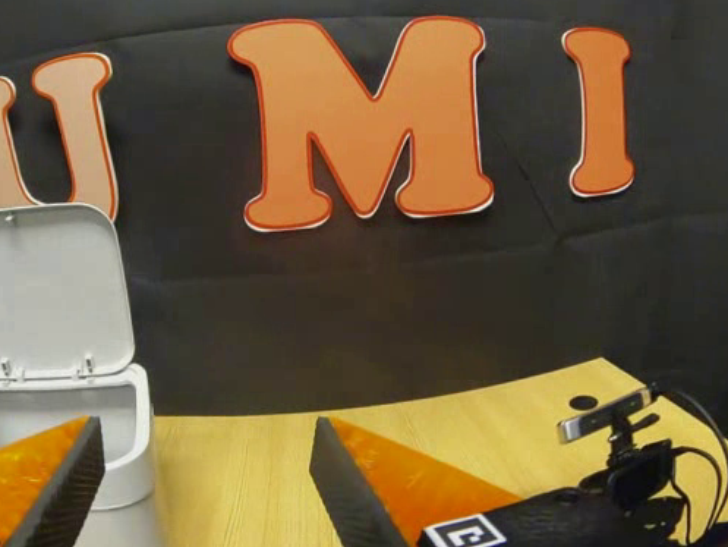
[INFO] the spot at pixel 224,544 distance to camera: 527 mm
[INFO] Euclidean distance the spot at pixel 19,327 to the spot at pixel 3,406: 126 mm
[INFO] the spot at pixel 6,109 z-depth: 554 mm
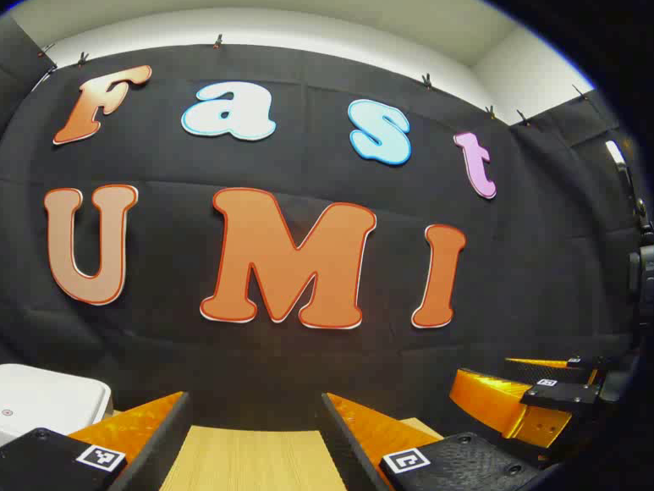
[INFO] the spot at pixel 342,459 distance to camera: 90 mm
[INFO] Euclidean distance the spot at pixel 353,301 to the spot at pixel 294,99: 670 mm
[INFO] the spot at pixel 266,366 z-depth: 604 mm
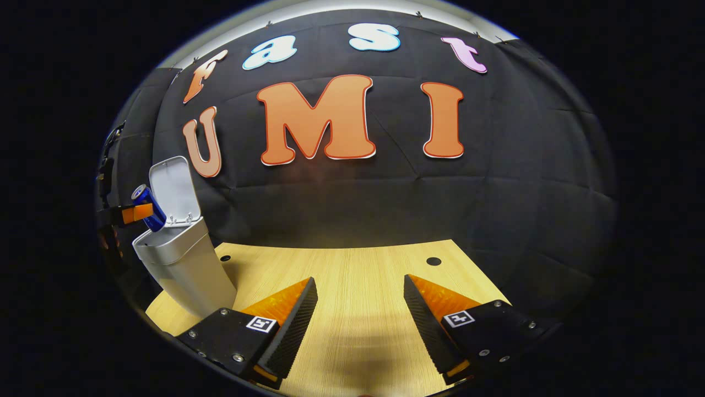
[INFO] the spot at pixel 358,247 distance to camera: 661 mm
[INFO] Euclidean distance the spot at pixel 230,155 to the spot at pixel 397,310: 766 mm
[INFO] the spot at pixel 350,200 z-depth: 578 mm
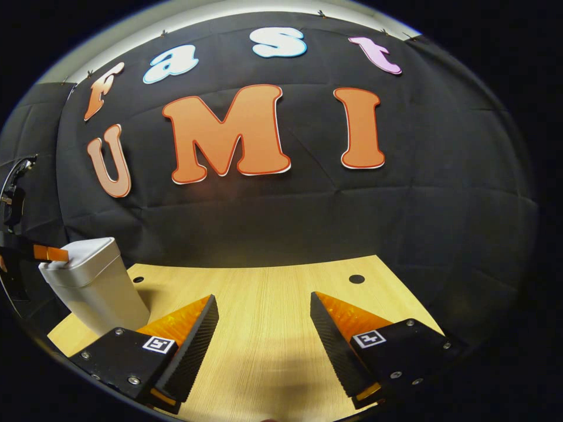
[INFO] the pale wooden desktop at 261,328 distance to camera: 374 mm
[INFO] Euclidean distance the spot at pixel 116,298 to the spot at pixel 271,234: 509 mm
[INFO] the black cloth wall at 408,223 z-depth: 624 mm
